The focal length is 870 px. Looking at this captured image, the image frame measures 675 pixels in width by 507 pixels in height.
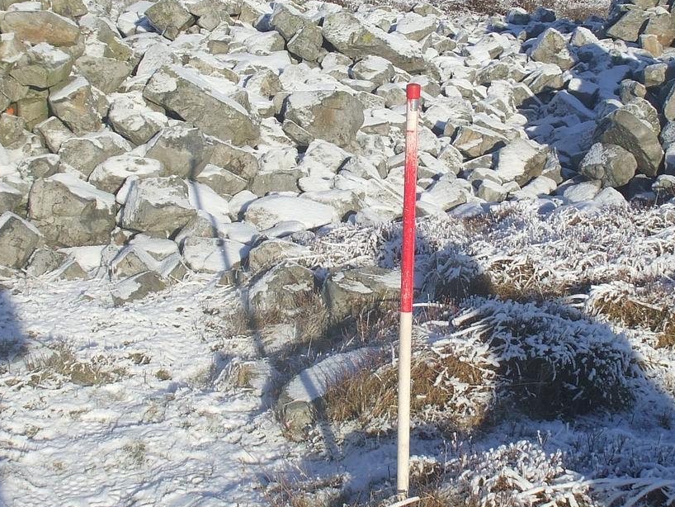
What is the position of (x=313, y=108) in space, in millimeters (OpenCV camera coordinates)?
(-297, -1807, 10695)

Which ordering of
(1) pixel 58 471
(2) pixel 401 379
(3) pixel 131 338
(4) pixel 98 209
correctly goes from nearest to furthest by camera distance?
1. (2) pixel 401 379
2. (1) pixel 58 471
3. (3) pixel 131 338
4. (4) pixel 98 209

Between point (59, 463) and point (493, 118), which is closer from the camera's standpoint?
point (59, 463)

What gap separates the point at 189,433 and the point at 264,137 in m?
5.05

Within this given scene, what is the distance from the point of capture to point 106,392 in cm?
664

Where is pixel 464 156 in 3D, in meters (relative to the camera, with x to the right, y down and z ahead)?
(1.69, -1.30, 11.42)

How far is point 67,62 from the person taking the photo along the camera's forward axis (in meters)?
10.0

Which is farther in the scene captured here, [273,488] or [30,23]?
[30,23]

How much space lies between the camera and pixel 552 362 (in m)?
6.10

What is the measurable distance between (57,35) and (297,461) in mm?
6734

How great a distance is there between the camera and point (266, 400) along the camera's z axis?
647cm

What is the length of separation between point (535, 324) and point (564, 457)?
1.51 m

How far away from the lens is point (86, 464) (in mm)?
5918

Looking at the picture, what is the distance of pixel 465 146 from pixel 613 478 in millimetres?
7082

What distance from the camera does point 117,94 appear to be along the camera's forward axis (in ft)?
34.0

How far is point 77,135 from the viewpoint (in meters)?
9.78

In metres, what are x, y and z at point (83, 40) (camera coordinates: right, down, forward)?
(-3.09, -2.61, 10.58)

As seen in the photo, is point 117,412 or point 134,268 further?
point 134,268

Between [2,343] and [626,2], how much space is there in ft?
42.4

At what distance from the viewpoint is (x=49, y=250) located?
8.28 metres

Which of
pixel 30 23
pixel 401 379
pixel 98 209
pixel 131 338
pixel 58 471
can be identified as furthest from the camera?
pixel 30 23

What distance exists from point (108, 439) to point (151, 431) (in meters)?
0.29

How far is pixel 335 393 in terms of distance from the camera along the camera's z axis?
243 inches
